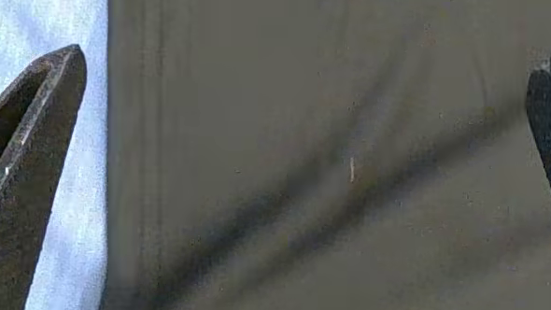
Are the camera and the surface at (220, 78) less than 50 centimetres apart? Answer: yes
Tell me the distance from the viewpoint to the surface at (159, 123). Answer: Looks like 23.7 centimetres.
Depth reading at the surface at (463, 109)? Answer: Depth: 26.0 centimetres.
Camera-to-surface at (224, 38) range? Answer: 23.7 centimetres from the camera.
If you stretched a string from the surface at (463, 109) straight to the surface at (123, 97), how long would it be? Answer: I get 14.2 centimetres.
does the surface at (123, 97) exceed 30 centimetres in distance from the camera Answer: no
